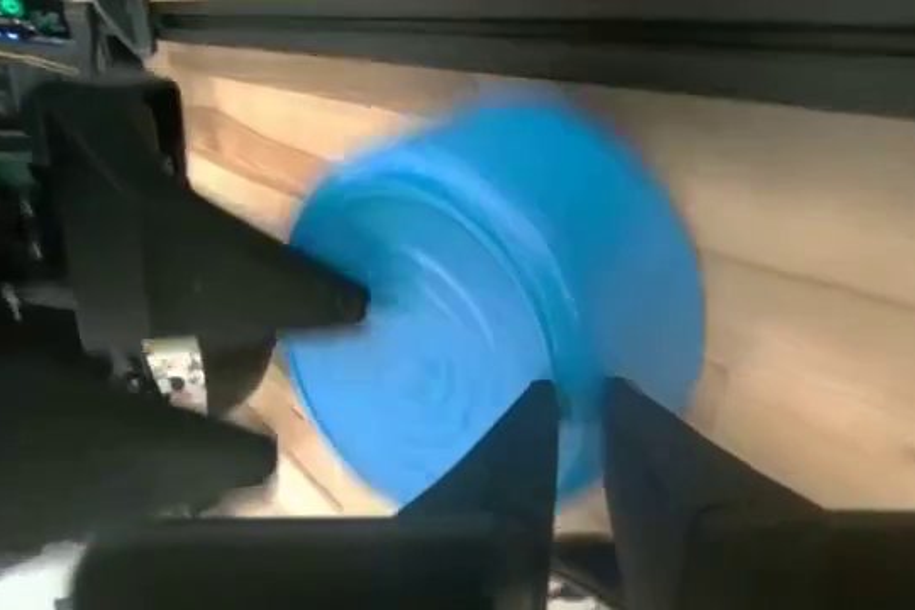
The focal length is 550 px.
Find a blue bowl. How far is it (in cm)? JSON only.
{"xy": [502, 227], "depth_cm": 10.2}
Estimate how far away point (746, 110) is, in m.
0.12
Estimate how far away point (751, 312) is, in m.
0.13
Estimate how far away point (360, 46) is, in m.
0.18
